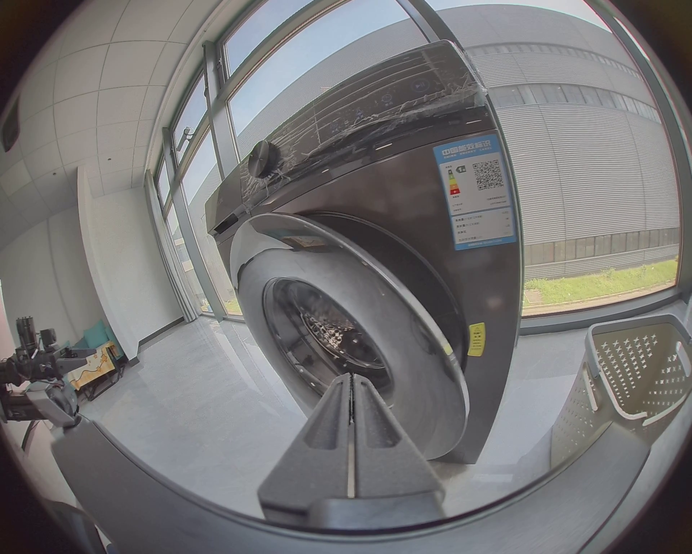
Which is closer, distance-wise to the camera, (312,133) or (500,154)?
(500,154)

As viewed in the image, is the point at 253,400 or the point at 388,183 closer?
the point at 388,183

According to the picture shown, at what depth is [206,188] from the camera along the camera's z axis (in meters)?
1.490

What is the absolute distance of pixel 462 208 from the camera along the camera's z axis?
0.162 metres

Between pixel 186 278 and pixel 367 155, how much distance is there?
377.8 centimetres

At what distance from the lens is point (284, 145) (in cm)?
22.3

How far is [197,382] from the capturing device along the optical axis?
100.6 centimetres

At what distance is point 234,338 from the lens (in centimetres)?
159.4

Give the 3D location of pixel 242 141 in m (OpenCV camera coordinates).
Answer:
(-0.770, -0.992, 1.077)

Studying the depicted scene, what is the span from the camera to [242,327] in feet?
6.028

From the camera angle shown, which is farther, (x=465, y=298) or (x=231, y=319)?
(x=231, y=319)

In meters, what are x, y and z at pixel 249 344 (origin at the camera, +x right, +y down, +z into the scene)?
(-0.812, 0.568, 1.410)

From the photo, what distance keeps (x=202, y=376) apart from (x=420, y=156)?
1.705 meters

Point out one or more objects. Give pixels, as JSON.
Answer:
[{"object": "door", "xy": [339, 324]}]

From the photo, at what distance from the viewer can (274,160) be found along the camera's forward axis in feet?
0.772

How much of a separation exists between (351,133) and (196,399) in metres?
1.466

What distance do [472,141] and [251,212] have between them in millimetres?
336

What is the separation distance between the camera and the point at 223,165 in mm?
1058
